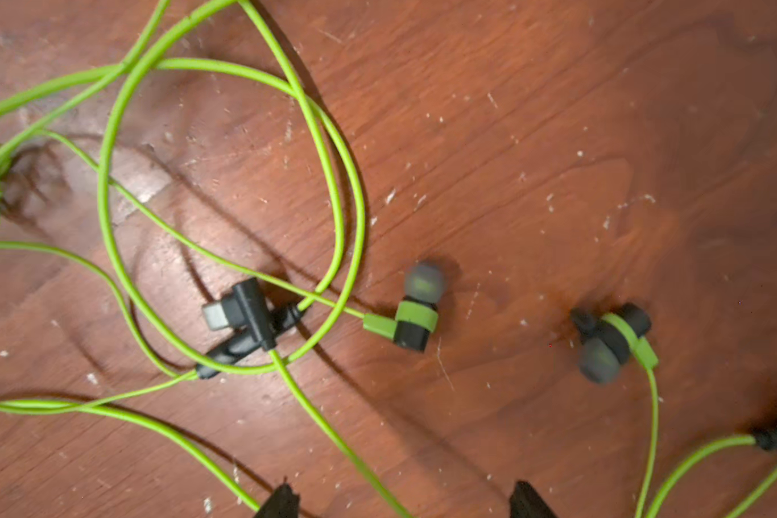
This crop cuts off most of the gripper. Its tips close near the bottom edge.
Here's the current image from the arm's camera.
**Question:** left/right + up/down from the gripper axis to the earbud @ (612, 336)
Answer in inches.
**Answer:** Right: 2.3 inches, then up: 1.1 inches

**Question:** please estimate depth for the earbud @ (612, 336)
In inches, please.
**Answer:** 4.2 inches

